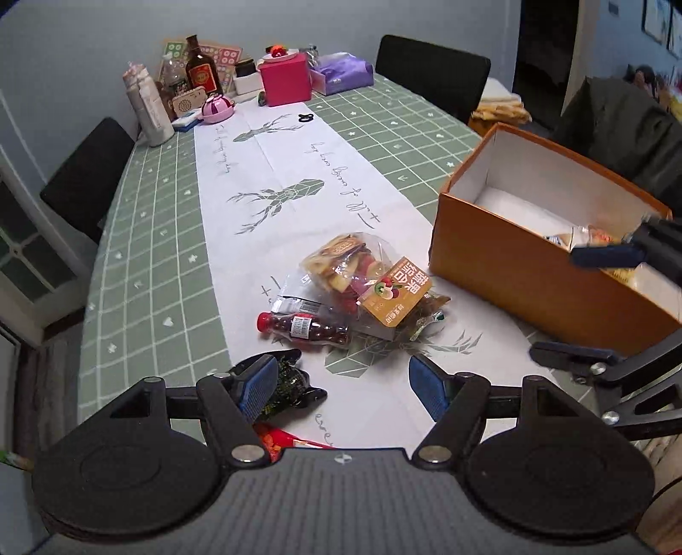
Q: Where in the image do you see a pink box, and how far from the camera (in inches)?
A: (283, 79), 26.2 inches
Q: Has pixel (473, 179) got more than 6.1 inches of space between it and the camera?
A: yes
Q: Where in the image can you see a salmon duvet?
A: not in view
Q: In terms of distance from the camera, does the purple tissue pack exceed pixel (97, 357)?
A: yes
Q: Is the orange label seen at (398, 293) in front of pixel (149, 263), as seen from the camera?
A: yes
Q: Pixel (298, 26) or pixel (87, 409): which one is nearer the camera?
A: pixel (87, 409)
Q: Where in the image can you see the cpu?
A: not in view
